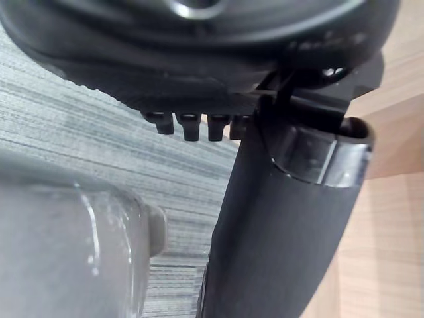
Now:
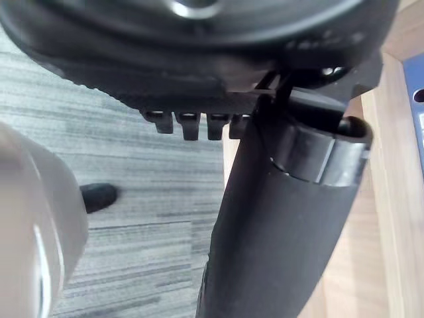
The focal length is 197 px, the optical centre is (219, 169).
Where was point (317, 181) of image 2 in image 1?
moved
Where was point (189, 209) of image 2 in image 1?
[197, 250]
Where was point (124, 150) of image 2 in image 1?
[132, 162]
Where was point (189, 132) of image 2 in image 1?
on the gripper
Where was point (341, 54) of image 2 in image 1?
on the gripper
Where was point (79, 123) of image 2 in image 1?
[85, 119]
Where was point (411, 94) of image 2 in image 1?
out of view
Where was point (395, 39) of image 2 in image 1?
out of view
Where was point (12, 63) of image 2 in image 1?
hidden
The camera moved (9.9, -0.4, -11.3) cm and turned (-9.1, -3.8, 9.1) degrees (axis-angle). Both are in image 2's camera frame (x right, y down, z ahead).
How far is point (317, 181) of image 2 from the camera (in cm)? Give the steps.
Match in image 1: it moved, so can't triangulate
Depth ≈ 4.1 cm
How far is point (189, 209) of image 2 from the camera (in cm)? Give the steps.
Match in image 1: (197, 250)
Lens distortion: small
Without the rotation = (197, 250) rotated by (9.1, 3.8, -9.1) degrees = (221, 217)
Shift in x = 221 − 189 = 32 px
Pixels from centre = 221 − 219 = 2 px
Depth = (focal length × move right − pixels from centre × move ahead) / shift = (197 × 9.9 − 2 × (-11.3)) / 32 = (1950.3 − (-22.6)) / 32 = 1972.9 / 32 = 61.7 cm
